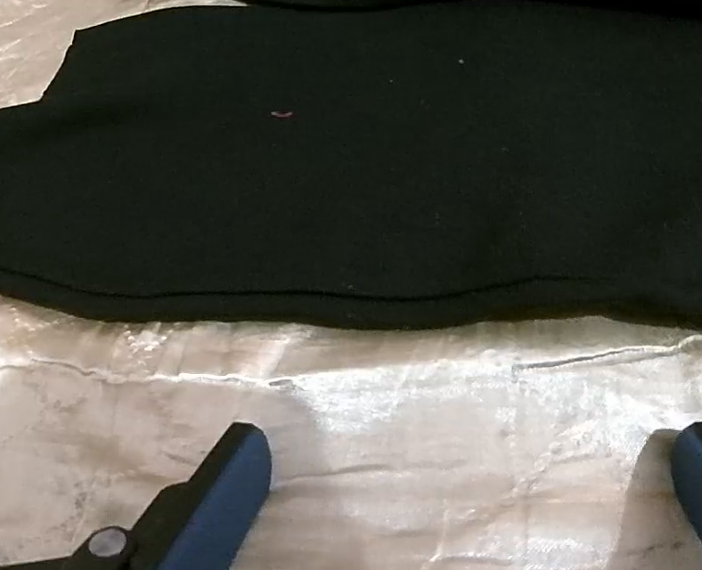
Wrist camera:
> does the beige cloth @ (440, 554) exceed 5.3 cm in distance from the camera
Yes or no?
yes
> So is the point at (181, 441) further from the camera than 6.1 cm, would you say? Yes or no?
yes
> Camera-to-point at (599, 163) range?
approximately 14.3 cm
> Which one is closer up, the point at (549, 62) or the point at (8, 349)?
the point at (8, 349)
> Is the point at (692, 373) nearer to the camera than the point at (273, 318), or the other way round?
the point at (692, 373)
> How far does the point at (687, 477) lie from the point of view of this shot?
approximately 8.6 cm
